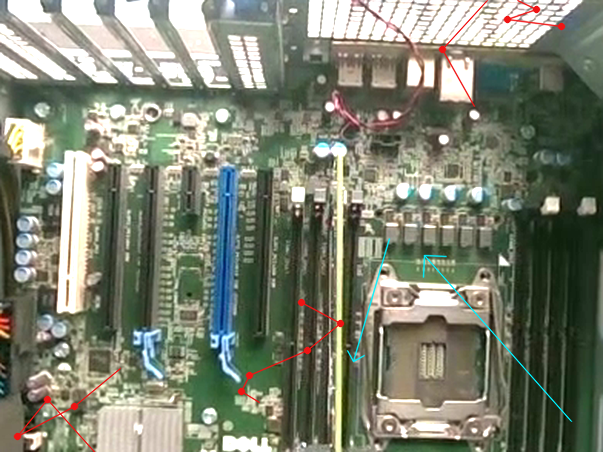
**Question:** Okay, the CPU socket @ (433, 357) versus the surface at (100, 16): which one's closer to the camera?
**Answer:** Looks like the surface at (100, 16).

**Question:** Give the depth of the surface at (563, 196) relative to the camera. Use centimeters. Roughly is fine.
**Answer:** 34 cm or so.

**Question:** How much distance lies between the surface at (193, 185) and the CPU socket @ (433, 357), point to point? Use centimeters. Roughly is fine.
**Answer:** That's roughly 16 cm.

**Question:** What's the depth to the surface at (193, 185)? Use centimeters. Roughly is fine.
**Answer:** 33 cm from the camera.

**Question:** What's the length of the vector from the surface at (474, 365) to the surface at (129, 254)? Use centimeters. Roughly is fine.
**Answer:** I'd say 20 cm.

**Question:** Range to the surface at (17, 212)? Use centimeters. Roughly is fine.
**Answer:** I'd estimate 33 cm.

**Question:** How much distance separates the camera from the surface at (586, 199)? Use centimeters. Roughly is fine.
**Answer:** The surface at (586, 199) sits about 32 cm away.

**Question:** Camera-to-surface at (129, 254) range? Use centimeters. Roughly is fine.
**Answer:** 34 cm, roughly.

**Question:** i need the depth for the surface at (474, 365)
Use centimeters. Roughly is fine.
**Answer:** Somewhere near 33 cm.

